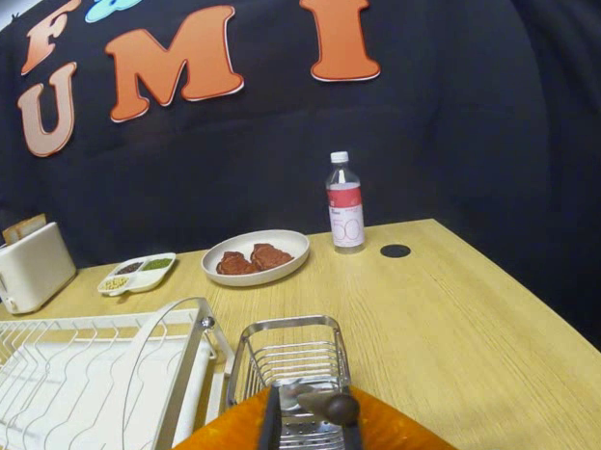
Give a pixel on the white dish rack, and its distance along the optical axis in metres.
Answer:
(68,386), 0.238 metres

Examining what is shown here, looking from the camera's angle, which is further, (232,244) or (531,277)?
(531,277)

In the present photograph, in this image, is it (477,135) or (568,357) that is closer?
(568,357)

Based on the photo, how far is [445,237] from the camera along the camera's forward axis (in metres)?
0.508

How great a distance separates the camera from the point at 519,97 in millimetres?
568

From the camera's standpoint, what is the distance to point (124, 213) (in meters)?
0.727

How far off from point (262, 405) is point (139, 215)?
2.411ft

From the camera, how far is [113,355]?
0.295 m

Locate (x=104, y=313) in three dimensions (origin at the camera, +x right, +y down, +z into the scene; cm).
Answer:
(-32.5, 15.5, 42.9)

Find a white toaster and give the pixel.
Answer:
[29,267]

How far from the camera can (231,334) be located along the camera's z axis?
352mm

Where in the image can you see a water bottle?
[344, 202]

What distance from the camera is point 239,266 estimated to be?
507 mm

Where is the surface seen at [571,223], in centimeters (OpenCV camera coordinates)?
(73.4, -3.9, 62.7)

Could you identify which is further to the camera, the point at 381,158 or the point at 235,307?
the point at 381,158

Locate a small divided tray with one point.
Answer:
[138, 273]

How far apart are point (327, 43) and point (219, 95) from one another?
0.271m

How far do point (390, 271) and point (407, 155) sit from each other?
1.163 feet

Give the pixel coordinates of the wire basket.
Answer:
(290,357)

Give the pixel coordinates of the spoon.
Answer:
(330, 405)

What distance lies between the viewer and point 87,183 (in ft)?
2.317

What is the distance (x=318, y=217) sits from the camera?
0.708 metres

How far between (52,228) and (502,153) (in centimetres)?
105.2
